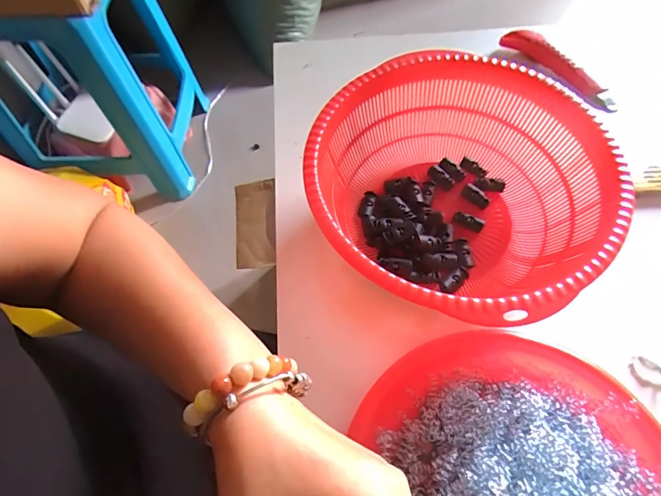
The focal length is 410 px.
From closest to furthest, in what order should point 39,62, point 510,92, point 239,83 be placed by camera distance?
point 510,92 → point 39,62 → point 239,83

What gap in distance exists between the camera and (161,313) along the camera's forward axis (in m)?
0.229

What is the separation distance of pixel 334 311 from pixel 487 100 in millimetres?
242

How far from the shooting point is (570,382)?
303 millimetres

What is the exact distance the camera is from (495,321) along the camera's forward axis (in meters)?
0.254

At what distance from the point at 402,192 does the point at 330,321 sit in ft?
0.448

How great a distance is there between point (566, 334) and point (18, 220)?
380mm

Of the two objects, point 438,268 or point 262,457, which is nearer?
point 262,457

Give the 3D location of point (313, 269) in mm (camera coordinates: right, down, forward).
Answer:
(-15, 18, 353)

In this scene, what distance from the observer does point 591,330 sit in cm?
33.3

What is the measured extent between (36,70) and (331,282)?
0.877 meters

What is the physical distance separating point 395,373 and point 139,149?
767mm

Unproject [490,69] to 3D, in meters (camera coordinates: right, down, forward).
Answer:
(0.143, -0.159, 0.364)

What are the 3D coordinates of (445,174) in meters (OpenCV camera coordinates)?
(0.110, -0.070, 0.391)

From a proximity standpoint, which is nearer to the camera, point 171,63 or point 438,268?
point 438,268

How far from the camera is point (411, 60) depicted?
0.369 meters

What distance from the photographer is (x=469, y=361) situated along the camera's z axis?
31.6 centimetres

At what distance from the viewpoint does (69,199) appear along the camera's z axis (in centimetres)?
25.4

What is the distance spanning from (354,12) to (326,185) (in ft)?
3.958

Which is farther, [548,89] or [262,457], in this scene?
[548,89]

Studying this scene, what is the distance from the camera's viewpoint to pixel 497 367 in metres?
0.315

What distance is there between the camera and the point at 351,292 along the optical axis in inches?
13.13

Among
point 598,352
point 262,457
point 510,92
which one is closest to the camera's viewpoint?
point 262,457
